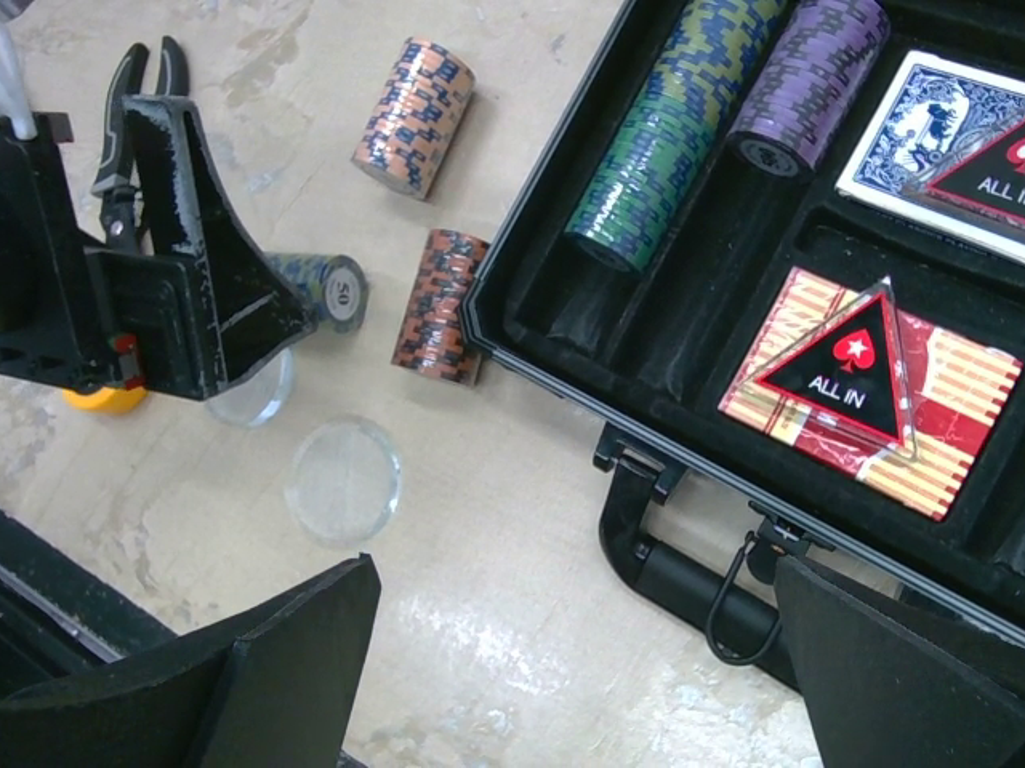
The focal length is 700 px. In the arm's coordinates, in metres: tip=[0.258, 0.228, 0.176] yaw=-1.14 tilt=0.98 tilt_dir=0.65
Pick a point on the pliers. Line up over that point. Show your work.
Pliers: at (114, 191)
Where the gripper would land: (698, 550)
Gap right in the image ≈ -0.349 m
Gap up in the image ≈ 0.219 m
Image right, in the arm's axes = (cos(yaw), sin(yaw)) = (cos(-1.14), sin(-1.14)) = (0.418, -0.909)
Image up, in the arm's axes = (-sin(yaw), cos(yaw)) = (0.909, 0.418)
Move = gap right × image right + gap up × image up = -0.349 × (0.418, -0.909) + 0.219 × (0.909, 0.418) = (0.053, 0.409) m
New position = tip + move = (0.258, 0.228) + (0.053, 0.409) = (0.311, 0.637) m
Length of the move = √(0.053² + 0.409²) = 0.412 m
Already lined up (within 0.02 m)? 0.412 ≥ 0.02, so no
